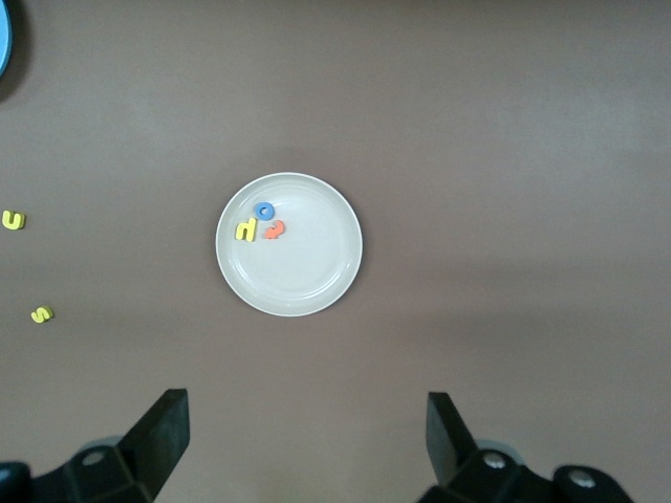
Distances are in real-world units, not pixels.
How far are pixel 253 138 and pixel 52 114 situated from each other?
271 millimetres

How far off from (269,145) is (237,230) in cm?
12.4

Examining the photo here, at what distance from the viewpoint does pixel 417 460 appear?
0.636 meters

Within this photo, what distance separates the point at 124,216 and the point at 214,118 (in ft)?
0.615

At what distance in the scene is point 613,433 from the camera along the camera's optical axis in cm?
62.5

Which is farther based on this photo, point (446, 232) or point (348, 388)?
point (348, 388)

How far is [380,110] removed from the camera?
1.785 ft

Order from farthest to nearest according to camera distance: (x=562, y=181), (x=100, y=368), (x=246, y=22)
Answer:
(x=100, y=368) > (x=562, y=181) > (x=246, y=22)

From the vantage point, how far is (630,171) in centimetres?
56.0

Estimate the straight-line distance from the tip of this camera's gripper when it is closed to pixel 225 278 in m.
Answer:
0.423

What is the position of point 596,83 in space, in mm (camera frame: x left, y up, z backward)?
(-346, 228, -540)

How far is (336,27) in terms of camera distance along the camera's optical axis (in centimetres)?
52.5

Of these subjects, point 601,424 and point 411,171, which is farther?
point 601,424

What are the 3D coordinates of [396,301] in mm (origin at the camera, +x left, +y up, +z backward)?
(-85, -70, -590)

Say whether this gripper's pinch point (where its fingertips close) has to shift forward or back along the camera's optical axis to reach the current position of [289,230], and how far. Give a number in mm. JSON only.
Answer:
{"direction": "forward", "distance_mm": 403}

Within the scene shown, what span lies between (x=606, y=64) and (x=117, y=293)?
74.8 centimetres

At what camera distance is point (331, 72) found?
53.5cm

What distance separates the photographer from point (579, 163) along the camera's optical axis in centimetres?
55.8

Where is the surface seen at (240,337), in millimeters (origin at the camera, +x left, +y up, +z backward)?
(144, -126, -600)

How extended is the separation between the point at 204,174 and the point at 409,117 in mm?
289

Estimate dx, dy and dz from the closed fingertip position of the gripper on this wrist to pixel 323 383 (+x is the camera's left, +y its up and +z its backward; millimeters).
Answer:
(11, -137, -448)

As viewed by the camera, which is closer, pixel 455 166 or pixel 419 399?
pixel 455 166

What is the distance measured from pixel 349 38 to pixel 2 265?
1.910 feet

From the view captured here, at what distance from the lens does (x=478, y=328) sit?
0.597 metres

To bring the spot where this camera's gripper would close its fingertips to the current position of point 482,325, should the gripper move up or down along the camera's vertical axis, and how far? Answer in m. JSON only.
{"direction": "down", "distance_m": 0.047}

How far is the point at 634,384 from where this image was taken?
2.006 ft

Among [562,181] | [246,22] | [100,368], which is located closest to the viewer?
[246,22]
